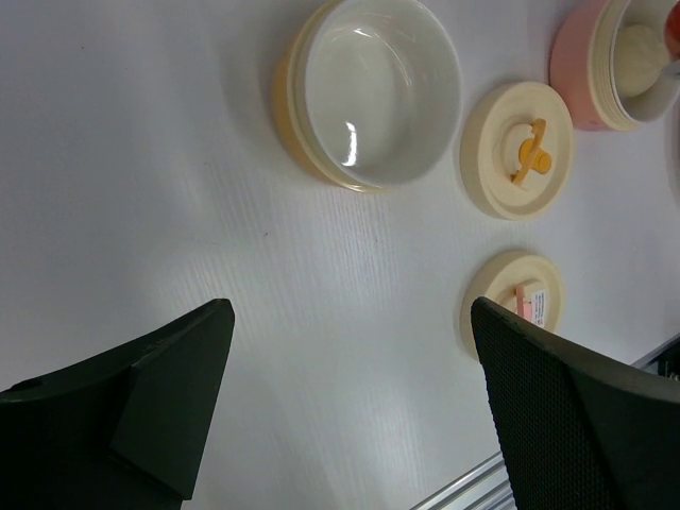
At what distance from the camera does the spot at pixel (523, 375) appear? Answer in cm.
It's 10.4 centimetres away.

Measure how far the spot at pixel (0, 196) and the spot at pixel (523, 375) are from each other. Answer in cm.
approx 25.3 centimetres

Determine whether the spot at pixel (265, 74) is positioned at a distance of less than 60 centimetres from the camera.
yes

